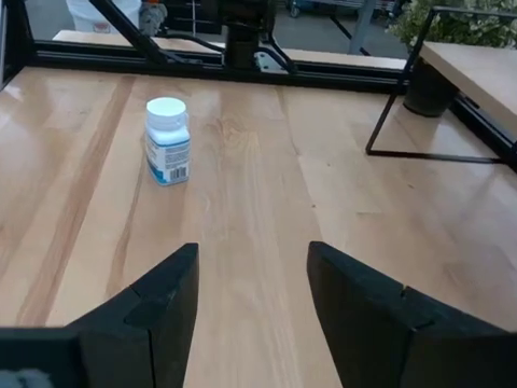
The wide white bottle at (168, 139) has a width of 45 millimeters.
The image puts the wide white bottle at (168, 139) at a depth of 355 millimeters.
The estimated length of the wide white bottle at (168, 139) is 92 millimeters.
